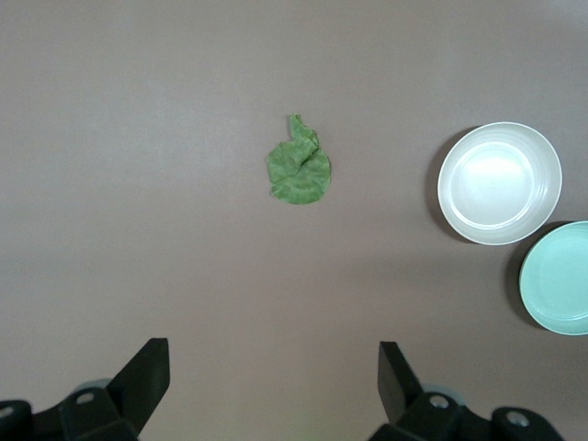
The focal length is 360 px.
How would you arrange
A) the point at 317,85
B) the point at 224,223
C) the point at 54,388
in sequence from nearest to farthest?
the point at 317,85 → the point at 224,223 → the point at 54,388

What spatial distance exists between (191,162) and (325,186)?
0.23 m

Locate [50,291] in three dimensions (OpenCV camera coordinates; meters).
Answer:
(-0.443, 0.121, 0.635)

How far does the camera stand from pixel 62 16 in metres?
0.56

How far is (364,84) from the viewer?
57.2cm

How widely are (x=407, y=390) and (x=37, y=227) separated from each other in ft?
2.31

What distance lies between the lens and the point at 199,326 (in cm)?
64.0

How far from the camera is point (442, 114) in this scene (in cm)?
57.6

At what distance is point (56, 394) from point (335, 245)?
1.953 ft

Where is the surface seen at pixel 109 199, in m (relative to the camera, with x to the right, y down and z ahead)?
(-0.321, -0.042, 0.608)

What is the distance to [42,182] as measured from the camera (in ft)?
1.99

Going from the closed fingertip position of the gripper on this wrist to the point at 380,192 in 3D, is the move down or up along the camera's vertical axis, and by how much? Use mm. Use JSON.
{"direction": "up", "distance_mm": 116}

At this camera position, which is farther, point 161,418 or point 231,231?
point 161,418

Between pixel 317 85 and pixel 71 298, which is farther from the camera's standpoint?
pixel 71 298

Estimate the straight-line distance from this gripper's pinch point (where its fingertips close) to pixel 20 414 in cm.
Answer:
9.3

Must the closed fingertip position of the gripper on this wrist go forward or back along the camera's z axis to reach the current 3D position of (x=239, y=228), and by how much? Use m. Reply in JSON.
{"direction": "forward", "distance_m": 0.448}

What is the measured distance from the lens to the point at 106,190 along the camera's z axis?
606 mm

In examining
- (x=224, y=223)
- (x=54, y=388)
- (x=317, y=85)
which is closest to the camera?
(x=317, y=85)

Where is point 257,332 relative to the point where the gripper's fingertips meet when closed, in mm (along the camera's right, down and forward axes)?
(-60, 131, 475)

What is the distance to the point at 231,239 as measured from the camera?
615 millimetres

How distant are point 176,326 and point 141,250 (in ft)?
0.49

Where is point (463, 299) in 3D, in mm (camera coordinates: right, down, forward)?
(293, 131, 623)

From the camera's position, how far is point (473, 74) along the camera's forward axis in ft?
1.85

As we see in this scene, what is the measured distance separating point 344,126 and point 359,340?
0.37 m

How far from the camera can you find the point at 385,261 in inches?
24.24

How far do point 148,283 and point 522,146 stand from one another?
0.67m
